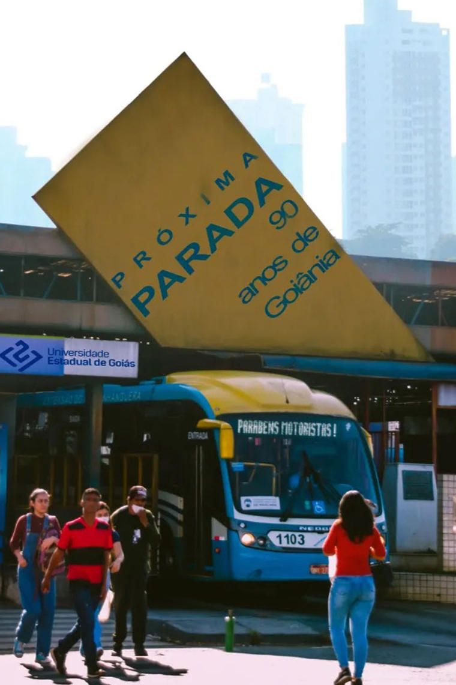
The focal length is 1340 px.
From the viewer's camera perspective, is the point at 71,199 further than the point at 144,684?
Yes

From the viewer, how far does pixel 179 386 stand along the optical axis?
2110 cm

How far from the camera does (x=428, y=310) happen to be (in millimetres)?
31557

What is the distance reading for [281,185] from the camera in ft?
97.1

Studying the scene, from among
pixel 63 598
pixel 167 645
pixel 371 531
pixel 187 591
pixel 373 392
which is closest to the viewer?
pixel 371 531

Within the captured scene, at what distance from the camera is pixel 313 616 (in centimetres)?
1840

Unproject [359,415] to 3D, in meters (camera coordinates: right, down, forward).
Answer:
(2.67, 1.47, 27.27)

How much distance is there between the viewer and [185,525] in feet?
66.3

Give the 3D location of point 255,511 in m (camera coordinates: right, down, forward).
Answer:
(0.39, 2.42, 19.21)

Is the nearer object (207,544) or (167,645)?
(167,645)

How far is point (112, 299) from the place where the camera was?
28.2 metres

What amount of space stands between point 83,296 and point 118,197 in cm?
220

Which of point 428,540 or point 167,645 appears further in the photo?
point 428,540

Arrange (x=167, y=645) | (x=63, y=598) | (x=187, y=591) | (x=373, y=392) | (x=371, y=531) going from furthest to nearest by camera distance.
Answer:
(x=373, y=392), (x=187, y=591), (x=63, y=598), (x=167, y=645), (x=371, y=531)

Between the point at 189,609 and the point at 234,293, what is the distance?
35.7ft

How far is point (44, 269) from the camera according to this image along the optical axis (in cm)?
2777

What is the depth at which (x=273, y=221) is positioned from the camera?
29.5 metres

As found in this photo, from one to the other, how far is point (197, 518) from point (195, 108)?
1196cm

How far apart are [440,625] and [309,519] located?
7.71ft

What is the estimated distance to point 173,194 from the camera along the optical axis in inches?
1117

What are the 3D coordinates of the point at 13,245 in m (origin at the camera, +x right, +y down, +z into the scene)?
(-4.35, -1.97, 27.23)

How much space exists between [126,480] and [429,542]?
234 inches

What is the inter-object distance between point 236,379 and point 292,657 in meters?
7.65
